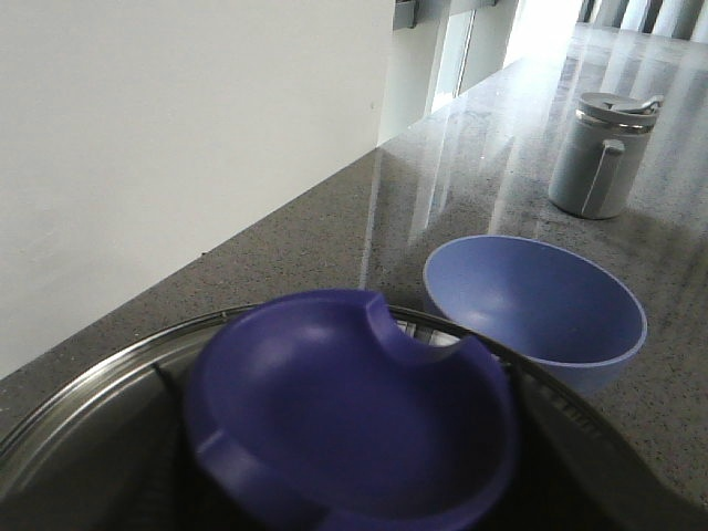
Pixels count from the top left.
In this photo, of the spot at (217, 434) and the spot at (620, 406), the one closer to the camera is the spot at (217, 434).
The spot at (245, 505) has a depth from the camera of 8.1 centimetres.
The z-distance from the camera to the spot at (151, 410) is 8.8 centimetres.
The spot at (528, 469) lies at roughly 8.7 centimetres from the camera.
The distance from the camera to the spot at (252, 204) is 52.3 centimetres.
